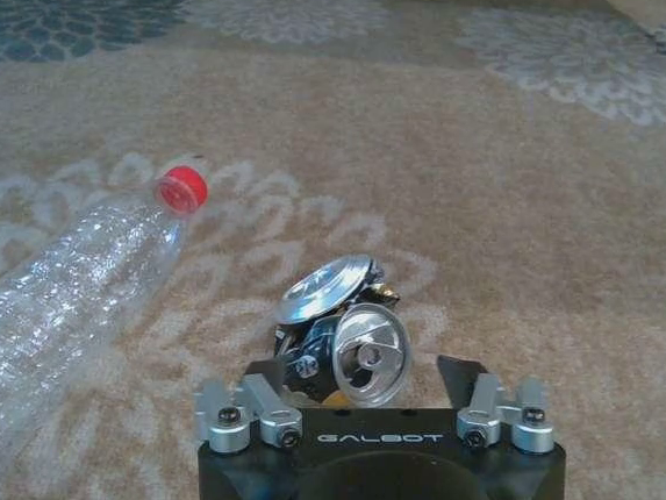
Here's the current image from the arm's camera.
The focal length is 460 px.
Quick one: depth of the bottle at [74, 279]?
That's 24.3 centimeters.
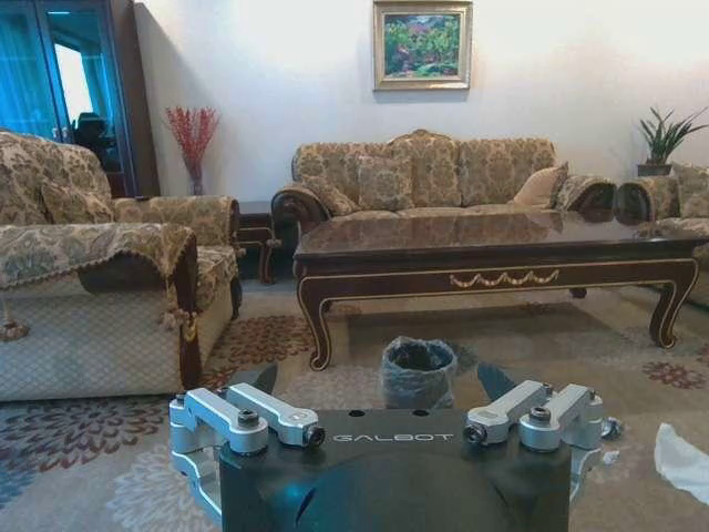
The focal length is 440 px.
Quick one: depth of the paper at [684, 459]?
That's 121.3 centimeters.
